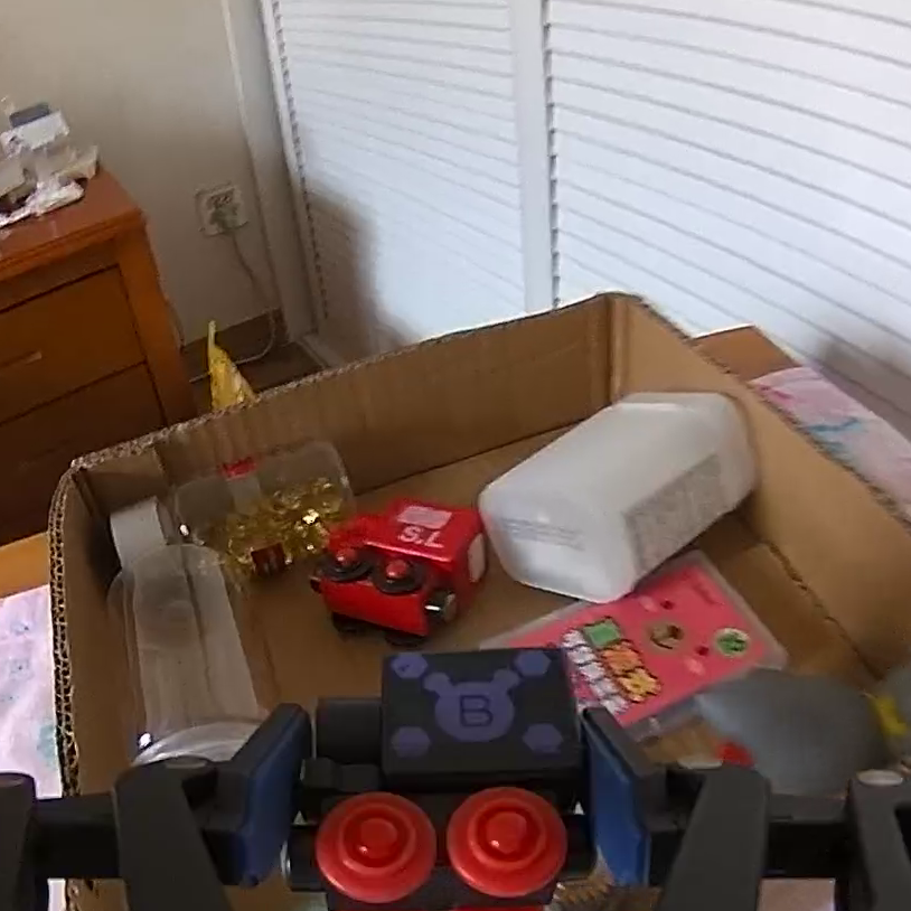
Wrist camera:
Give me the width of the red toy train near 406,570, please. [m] 0.058
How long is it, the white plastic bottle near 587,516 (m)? 0.102
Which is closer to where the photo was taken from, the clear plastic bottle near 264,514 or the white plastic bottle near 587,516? white plastic bottle
